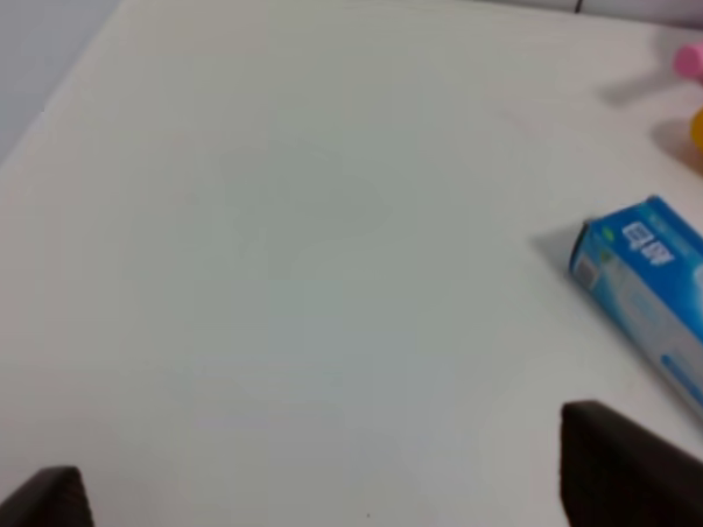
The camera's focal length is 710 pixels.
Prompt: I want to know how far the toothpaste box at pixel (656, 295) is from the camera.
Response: ~35.3 cm

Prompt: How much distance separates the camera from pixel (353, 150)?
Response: ~47.6 cm

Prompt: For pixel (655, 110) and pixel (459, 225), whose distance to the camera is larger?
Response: Pixel (655, 110)

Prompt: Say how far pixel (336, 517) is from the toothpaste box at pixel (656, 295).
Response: ~18.7 cm

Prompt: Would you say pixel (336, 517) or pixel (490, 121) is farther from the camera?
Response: Pixel (490, 121)

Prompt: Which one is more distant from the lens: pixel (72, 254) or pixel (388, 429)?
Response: Pixel (72, 254)

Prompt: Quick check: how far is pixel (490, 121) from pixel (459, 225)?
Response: ~10.4 cm

